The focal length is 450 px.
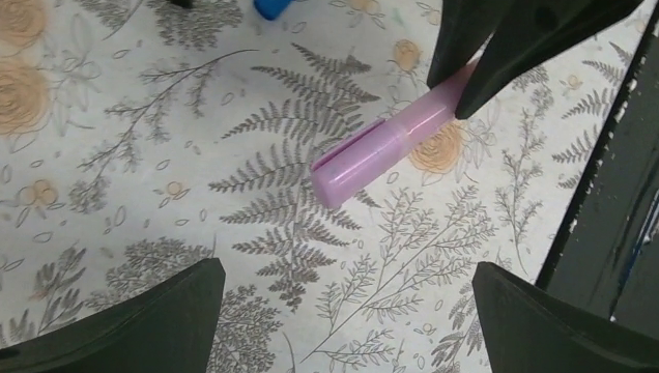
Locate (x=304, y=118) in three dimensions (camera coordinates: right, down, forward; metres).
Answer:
(-0.014, -0.040, 0.269)

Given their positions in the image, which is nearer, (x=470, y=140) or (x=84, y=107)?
(x=84, y=107)

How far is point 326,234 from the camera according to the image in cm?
27.2

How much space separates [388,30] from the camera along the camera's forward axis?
0.918 feet

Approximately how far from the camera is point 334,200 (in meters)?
0.182

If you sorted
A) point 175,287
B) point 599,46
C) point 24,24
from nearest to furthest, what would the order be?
1. point 175,287
2. point 24,24
3. point 599,46

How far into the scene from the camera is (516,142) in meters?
0.298

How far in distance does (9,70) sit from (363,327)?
0.784ft

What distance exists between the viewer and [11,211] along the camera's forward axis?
0.783 ft

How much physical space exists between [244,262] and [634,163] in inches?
11.39

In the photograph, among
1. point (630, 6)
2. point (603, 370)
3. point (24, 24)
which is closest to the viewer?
point (603, 370)

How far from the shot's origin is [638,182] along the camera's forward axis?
31.8 cm

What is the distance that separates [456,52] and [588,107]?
188 mm

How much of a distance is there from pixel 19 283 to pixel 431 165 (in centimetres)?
24.2

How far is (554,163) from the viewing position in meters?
0.304

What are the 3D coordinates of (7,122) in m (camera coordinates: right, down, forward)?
(-0.164, -0.032, 0.239)

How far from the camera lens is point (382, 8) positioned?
0.279 metres

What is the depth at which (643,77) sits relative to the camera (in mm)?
319

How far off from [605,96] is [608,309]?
156 mm

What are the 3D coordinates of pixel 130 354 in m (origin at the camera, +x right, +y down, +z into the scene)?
(-0.039, 0.033, 0.088)

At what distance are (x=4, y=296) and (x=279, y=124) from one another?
171mm

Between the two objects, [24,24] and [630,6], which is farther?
[24,24]

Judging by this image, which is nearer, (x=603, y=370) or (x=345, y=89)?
(x=603, y=370)
